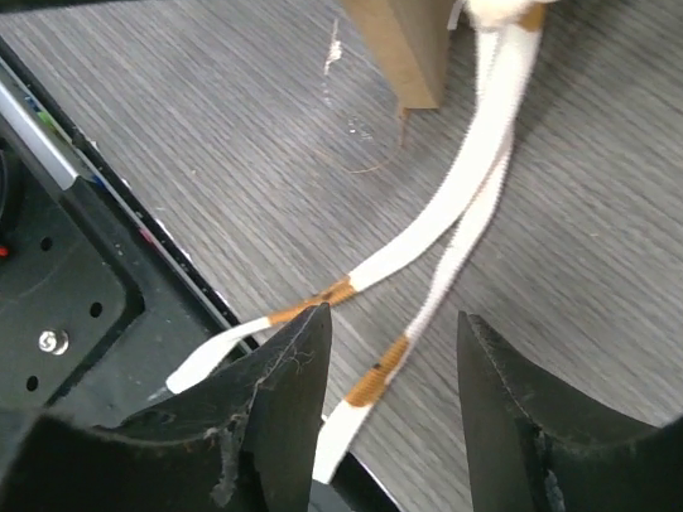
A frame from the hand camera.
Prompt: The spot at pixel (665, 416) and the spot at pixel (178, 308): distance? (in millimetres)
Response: approximately 176 mm

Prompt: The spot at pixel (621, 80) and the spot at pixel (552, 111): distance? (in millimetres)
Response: approximately 25 mm

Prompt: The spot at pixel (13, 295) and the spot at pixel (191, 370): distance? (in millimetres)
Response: approximately 91 mm

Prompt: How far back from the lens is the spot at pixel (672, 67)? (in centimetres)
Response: approximately 16.8 cm

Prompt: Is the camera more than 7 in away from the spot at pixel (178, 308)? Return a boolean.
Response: true

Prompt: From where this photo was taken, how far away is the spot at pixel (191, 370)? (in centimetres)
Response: approximately 20.8 cm

